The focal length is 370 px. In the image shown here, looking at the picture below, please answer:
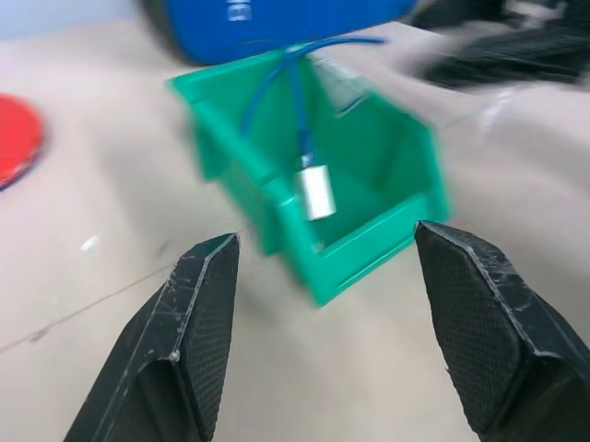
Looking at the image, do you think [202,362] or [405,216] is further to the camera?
[405,216]

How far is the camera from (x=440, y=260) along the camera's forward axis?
0.284 ft

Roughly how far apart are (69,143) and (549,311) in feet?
1.187

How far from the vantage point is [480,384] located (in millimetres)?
68

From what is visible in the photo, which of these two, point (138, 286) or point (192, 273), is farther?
point (138, 286)

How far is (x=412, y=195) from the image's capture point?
250 mm

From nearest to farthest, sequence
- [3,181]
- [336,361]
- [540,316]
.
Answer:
1. [540,316]
2. [336,361]
3. [3,181]

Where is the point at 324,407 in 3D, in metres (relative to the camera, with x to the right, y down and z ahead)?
(0.015, 0.093, 0.182)

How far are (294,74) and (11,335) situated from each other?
249 millimetres

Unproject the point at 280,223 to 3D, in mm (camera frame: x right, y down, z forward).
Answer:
(-8, 0, 195)

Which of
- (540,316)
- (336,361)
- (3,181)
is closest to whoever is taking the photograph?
(540,316)

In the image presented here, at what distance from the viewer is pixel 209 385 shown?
7.0 centimetres

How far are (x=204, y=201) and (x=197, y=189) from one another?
14 millimetres

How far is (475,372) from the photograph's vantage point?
0.070 meters

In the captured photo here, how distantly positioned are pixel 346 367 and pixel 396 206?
0.325 ft

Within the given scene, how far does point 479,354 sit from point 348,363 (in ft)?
0.461

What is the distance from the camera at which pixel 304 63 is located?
0.900 ft

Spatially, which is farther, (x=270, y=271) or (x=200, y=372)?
(x=270, y=271)

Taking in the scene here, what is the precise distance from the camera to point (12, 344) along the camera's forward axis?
198mm

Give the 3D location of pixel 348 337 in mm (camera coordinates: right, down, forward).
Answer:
(31, 66, 208)

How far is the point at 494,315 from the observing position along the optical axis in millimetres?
64

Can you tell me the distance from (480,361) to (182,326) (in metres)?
0.055

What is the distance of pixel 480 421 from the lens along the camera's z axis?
0.225ft
